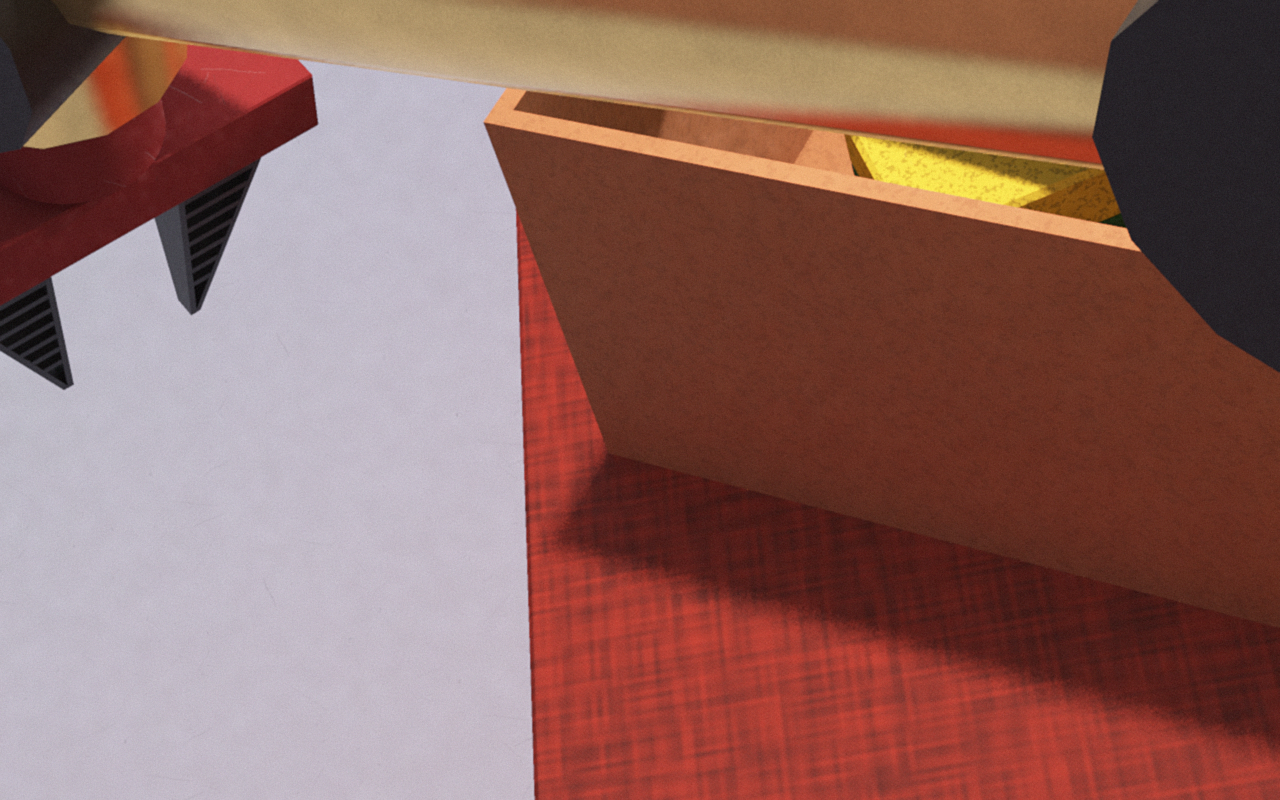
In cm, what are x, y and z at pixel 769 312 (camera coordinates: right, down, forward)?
(4.1, -2.8, 79.8)

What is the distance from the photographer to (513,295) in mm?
2168

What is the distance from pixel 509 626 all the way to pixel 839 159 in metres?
1.011

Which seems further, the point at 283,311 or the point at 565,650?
the point at 283,311

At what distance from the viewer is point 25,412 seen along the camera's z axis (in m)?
2.213

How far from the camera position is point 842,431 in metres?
0.832

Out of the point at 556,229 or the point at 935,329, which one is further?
the point at 556,229

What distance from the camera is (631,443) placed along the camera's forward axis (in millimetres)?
902

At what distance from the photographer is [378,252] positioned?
2.242 metres

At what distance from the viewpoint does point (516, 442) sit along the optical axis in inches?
81.03

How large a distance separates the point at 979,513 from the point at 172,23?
13.58 inches

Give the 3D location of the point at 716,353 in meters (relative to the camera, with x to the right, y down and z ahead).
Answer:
(0.025, -0.015, 0.830)

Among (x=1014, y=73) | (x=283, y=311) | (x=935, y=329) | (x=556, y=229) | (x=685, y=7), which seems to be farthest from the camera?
(x=283, y=311)

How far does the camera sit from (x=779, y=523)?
2.875ft

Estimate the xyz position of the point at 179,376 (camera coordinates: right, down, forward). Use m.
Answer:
(-0.406, -0.021, 2.198)

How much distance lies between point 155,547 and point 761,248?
54.52 inches

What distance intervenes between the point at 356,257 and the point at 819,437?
144.5cm

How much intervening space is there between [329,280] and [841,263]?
4.964 feet

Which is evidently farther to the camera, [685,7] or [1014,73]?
[685,7]

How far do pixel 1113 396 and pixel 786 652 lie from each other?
6.16 inches

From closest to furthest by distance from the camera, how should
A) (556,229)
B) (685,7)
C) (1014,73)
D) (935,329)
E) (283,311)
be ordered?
(1014,73)
(685,7)
(935,329)
(556,229)
(283,311)

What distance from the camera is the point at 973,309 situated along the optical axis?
747 mm

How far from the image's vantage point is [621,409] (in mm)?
887
